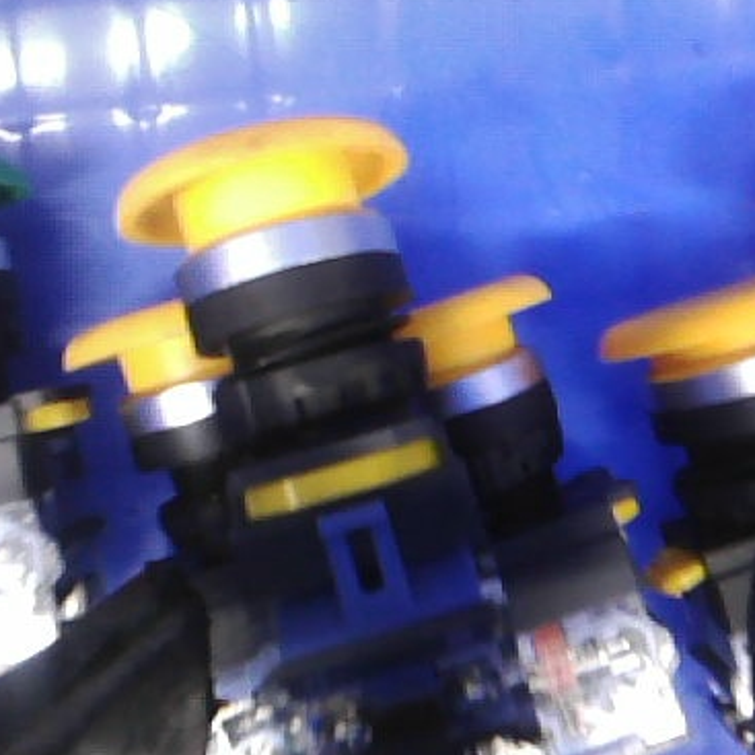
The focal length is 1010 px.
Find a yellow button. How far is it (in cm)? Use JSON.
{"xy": [252, 177], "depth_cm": 12.4}
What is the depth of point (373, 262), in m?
0.13
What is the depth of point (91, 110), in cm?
18.0
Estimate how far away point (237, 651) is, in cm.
15.2
